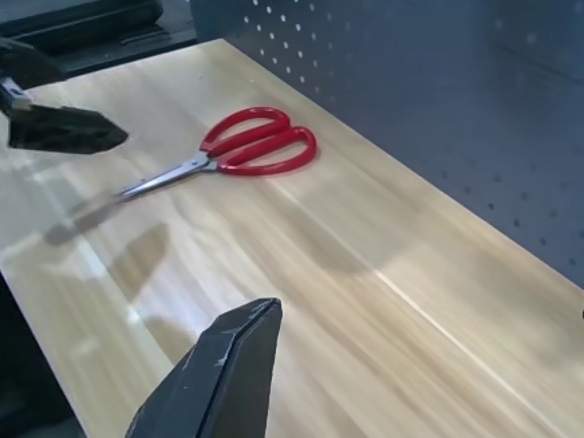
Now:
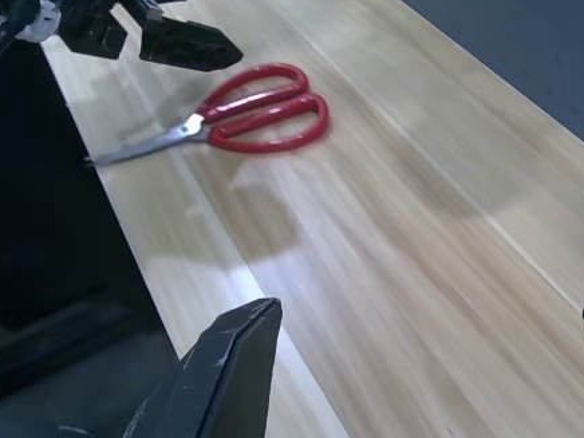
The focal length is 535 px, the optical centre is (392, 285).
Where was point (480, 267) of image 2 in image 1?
[372, 316]
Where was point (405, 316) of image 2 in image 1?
[304, 366]
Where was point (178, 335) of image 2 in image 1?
[79, 404]
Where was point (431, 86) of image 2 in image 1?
[322, 160]
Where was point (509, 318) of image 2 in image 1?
[400, 358]
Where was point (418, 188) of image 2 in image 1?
[313, 250]
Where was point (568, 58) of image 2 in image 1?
[436, 132]
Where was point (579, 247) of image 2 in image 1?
[458, 292]
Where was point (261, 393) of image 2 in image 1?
on the gripper
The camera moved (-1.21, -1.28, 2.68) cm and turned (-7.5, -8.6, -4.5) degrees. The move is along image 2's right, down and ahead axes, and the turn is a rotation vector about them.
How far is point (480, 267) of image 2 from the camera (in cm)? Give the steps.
Match in image 1: (372, 316)
Lens distortion: small
Without the rotation = (372, 316) rotated by (7.5, 8.6, 4.5) degrees = (453, 247)
Disparity in x = 453 - 480 = -27 px
Pixels from centre = 453 - 392 = 61 px
Depth = (focal length * move right - pixels from centre * move ahead) / disparity = (535 * (-1.21) - 61 * 2.68) / (-27) = (-647.35 - 163.48) / (-27) = -810.83 / (-27) = 30.0 cm
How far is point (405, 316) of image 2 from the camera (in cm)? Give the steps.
Match in image 1: (304, 366)
Lens distortion: small
Without the rotation = (304, 366) rotated by (7.5, 8.6, 4.5) degrees = (382, 291)
Disparity in y = 291 - 316 = -25 px
Pixels from centre = 291 - 285 = 6 px
Depth = (focal length * move down - pixels from centre * move ahead) / disparity = (535 * (-1.28) - 6 * 2.68) / (-25) = (-684.8 - 16.08) / (-25) = -700.88 / (-25) = 28.0 cm
